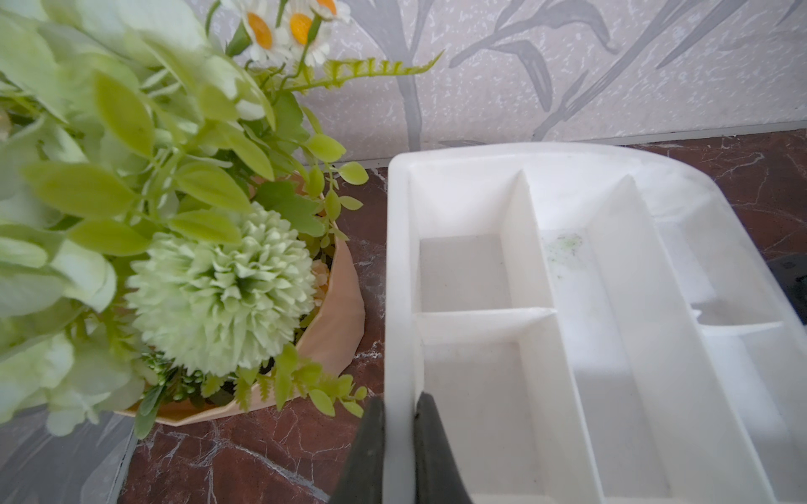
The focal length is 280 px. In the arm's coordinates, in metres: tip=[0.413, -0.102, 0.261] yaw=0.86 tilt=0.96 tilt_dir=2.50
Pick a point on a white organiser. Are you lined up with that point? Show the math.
White organiser: at (563, 161)
Spot straight below the gripper: (402, 410)
Error right in the image ≈ 0.076 m
Error up in the image ≈ 0.094 m
Image right, in the arm's axes = (cos(yaw), sin(yaw)) = (cos(0.86), sin(0.86)) = (0.652, 0.758)
Image up, in the arm's axes = (-sin(yaw), cos(yaw)) = (-0.758, 0.652)
Move = error right * image right + error up * image up = 0.076 * (0.652, 0.758) + 0.094 * (-0.758, 0.652) = (-0.022, 0.119) m
Target = tip + move = (0.413, -0.102) + (-0.022, 0.119) = (0.391, 0.017) m
Distance to move = sqrt((-0.022)^2 + 0.119^2) = 0.121 m
Lined up (within 0.02 m)? 0.121 >= 0.02, so no
